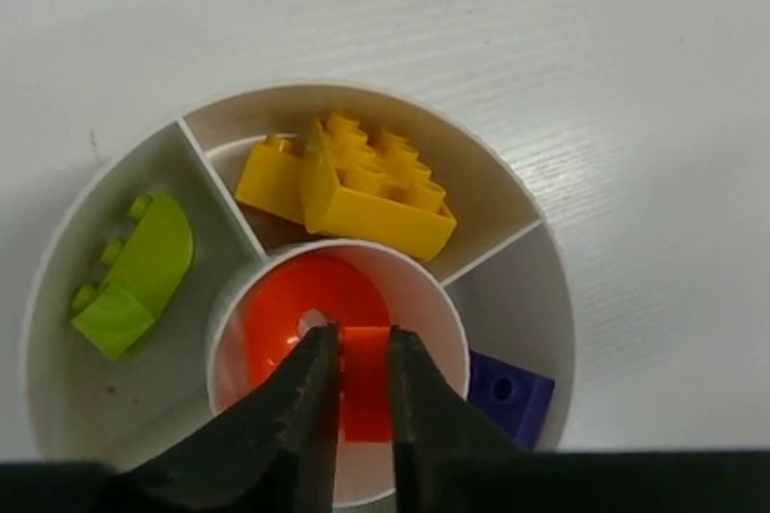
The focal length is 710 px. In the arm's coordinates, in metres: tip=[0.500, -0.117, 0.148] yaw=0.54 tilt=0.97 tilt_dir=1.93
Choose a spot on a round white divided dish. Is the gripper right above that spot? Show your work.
Round white divided dish: pixel (418, 302)
Where the gripper would land: (363, 345)
Offset right in the picture ≈ 0.020 m
Offset up in the picture ≈ 0.009 m
Picture right, in the arm's axes = (cos(yaw), sin(yaw)) = (cos(0.54), sin(0.54)) = (0.858, 0.514)
Picture up, in the arm's axes = (-sin(yaw), cos(yaw)) = (-0.514, 0.858)
Move = offset right × picture right + offset up × picture up = 0.020 × (0.858, 0.514) + 0.009 × (-0.514, 0.858) = (0.013, 0.018) m
Target = tip + move = (0.500, -0.117) + (0.013, 0.018) = (0.513, -0.099) m
Distance to move = √(0.013² + 0.018²) = 0.022 m
Lined up (within 0.02 m)? 0.022 ≥ 0.02, so no
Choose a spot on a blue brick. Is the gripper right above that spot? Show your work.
Blue brick: pixel (507, 392)
Where the gripper would land: (363, 345)
Offset right in the picture ≈ 0.057 m
Offset up in the picture ≈ -0.018 m
Picture right, in the arm's axes = (cos(yaw), sin(yaw)) = (cos(0.54), sin(0.54)) = (0.858, 0.514)
Picture up, in the arm's axes = (-sin(yaw), cos(yaw)) = (-0.514, 0.858)
Move = offset right × picture right + offset up × picture up = 0.057 × (0.858, 0.514) + (-0.018) × (-0.514, 0.858) = (0.058, 0.014) m
Target = tip + move = (0.500, -0.117) + (0.058, 0.014) = (0.558, -0.103) m
Distance to move = √(0.058² + 0.014²) = 0.060 m
Lined up (within 0.02 m)? 0.060 ≥ 0.02, so no
